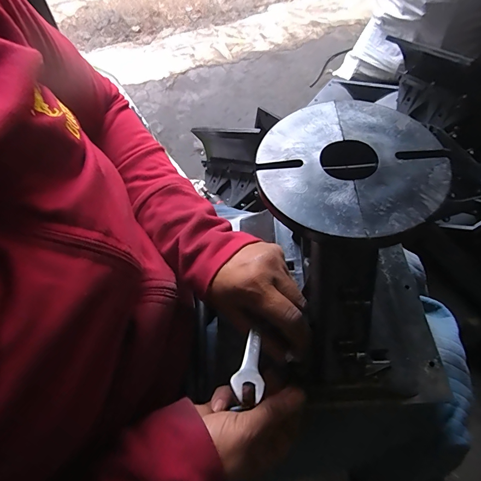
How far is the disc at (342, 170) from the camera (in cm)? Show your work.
Opposite edges: (256, 170), (451, 170)
Actual size ≈ 12.5 cm
Size in the image = 451 - 256 = 195 px
Focal length ≈ 340 px
Depth = focal length · actual size / size in the image = 340 · 12.5 / 195 = 21.8 cm
